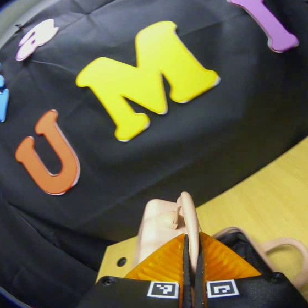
- Let me know whether the spot at (220, 179) is farther from the camera than 100 cm. True or false?
= false
- What depth does the camera see the wooden bench at (283, 205) at? Answer in cm. Number only.
= 31.2
- What's the spatial distance between the spot at (58, 165) and the wooden bench at (283, 205)? Answer in cm. Number only.
= 69.8
- How far does the spot at (261, 188) lie from the point of view of this shot? Answer in cm. Number only.
= 41.6
- Is the spot at (281, 44) in front of the spot at (58, 165), as seen from the camera? True or false?
= true
